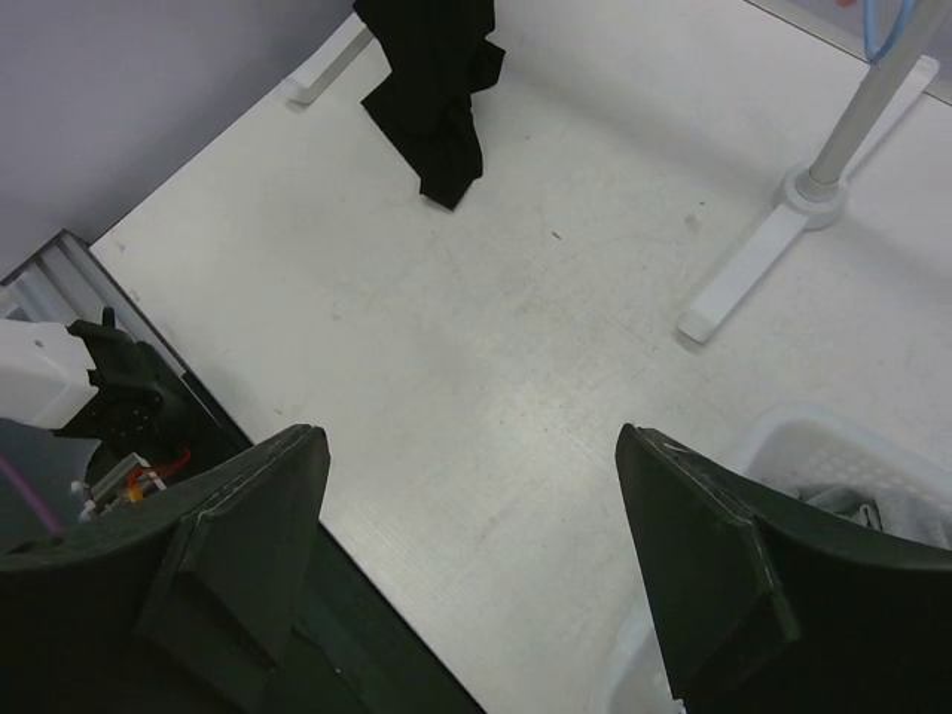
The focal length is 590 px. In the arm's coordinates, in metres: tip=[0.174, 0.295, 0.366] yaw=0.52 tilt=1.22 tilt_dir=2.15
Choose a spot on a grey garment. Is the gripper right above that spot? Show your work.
Grey garment: pixel (894, 512)
Where the gripper would land: (527, 523)
Error right in the image ≈ 0.234 m
Error up in the image ≈ -0.002 m
Image right, in the arm's axes = (cos(yaw), sin(yaw)) = (cos(0.52), sin(0.52)) = (0.868, 0.497)
Image up, in the arm's axes = (-sin(yaw), cos(yaw)) = (-0.497, 0.868)
Move = error right * image right + error up * image up = 0.234 * (0.868, 0.497) + (-0.002) * (-0.497, 0.868) = (0.204, 0.115) m
Goal = tip + move = (0.174, 0.295) + (0.204, 0.115) = (0.378, 0.410) m
Length of the move = sqrt(0.204^2 + 0.115^2) = 0.234 m
Lined up (within 0.02 m)? 0.234 >= 0.02, so no
